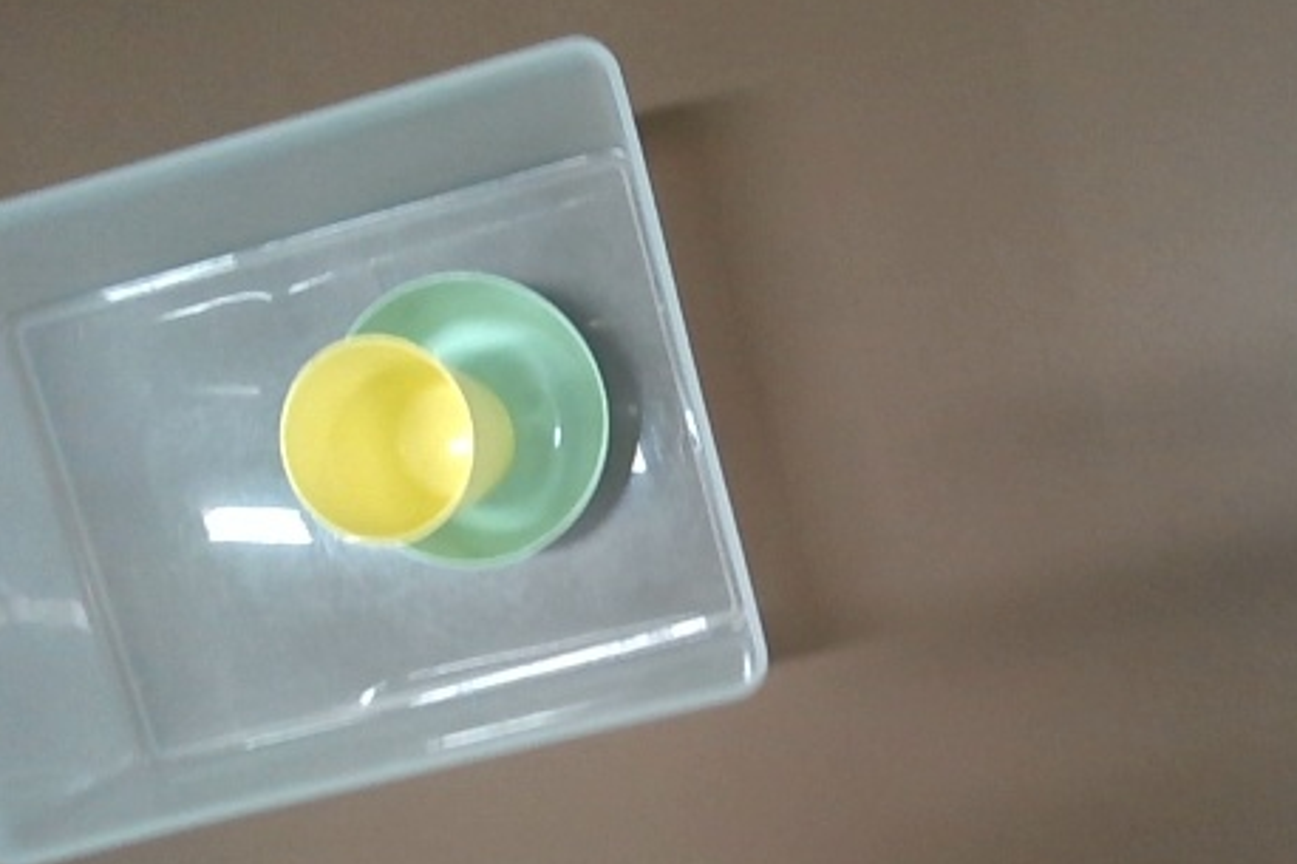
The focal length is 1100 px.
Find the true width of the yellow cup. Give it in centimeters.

8.0 cm

